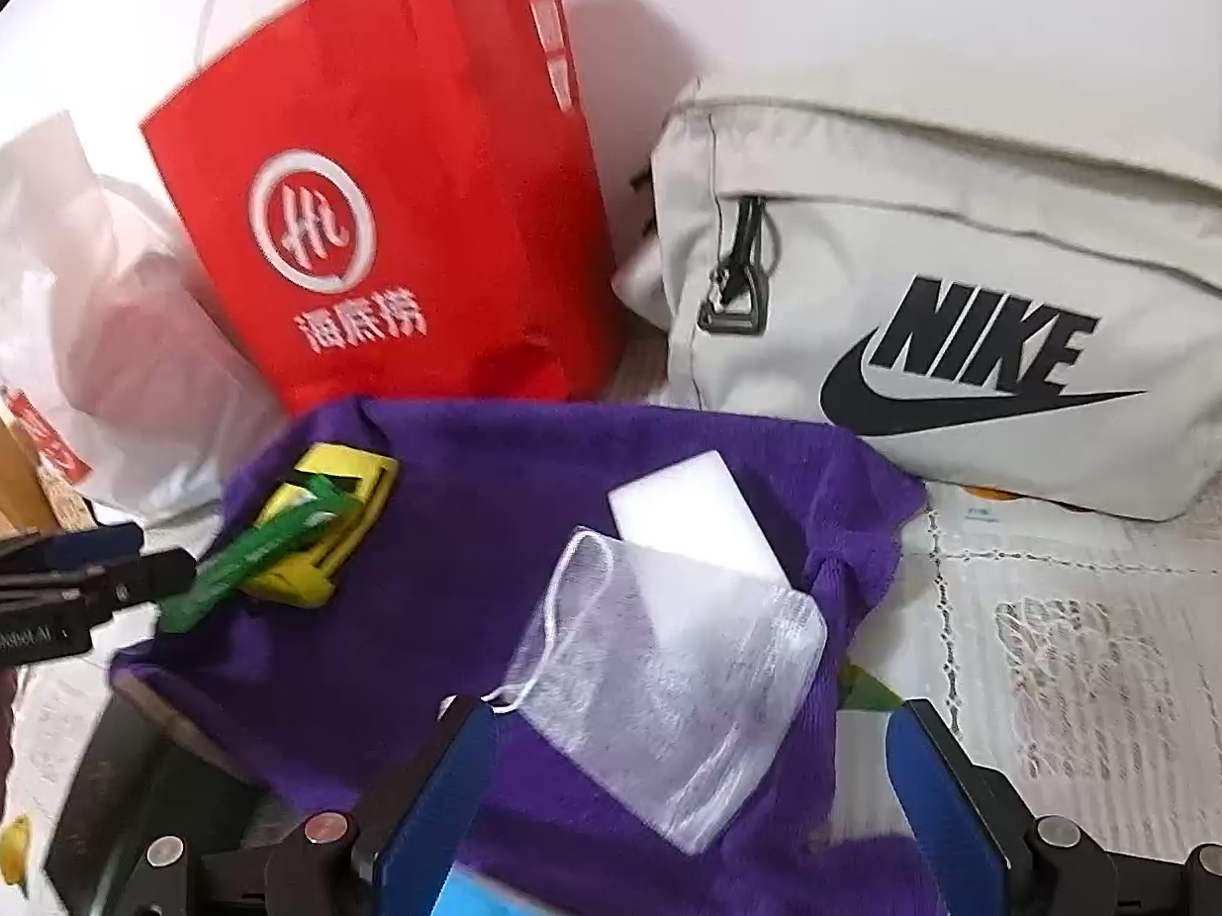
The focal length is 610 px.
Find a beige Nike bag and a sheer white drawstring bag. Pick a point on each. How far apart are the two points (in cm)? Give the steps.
Beige Nike bag: at (1017, 294), depth ≈ 20.4 cm
Sheer white drawstring bag: at (660, 669), depth ≈ 20.0 cm
Offset in the image plane ≈ 19.9 cm
Depth offset = 20.4 − 20.0 = 0.4 cm
Total distance = √(offset in the image plane² + depth offset²) = √(19.9² + 0.4²) = 19.9 cm
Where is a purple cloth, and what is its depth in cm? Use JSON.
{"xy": [330, 695], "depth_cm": 23.4}
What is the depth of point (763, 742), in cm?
18.2
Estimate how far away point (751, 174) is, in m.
0.23
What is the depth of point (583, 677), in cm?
21.6
